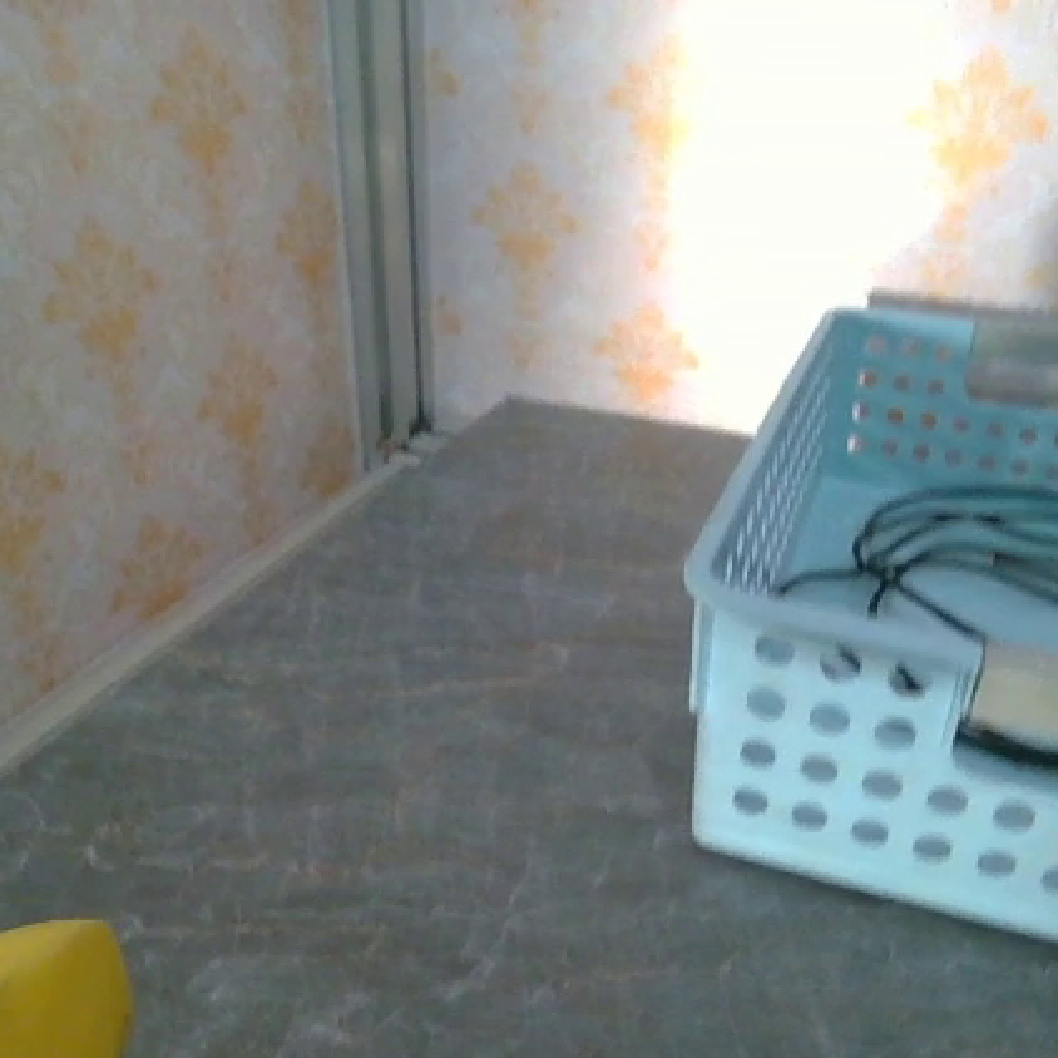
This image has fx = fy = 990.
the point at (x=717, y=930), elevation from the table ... 0 centimeters.
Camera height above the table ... 19 centimeters.
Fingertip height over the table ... 11 centimeters.
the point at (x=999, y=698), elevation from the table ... 8 centimeters.
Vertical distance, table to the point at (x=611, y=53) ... 18 centimeters.
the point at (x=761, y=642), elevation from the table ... 7 centimeters.
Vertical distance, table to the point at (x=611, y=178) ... 12 centimeters.
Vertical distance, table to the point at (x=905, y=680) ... 7 centimeters.
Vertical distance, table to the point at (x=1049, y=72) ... 18 centimeters.
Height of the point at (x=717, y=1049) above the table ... 0 centimeters.
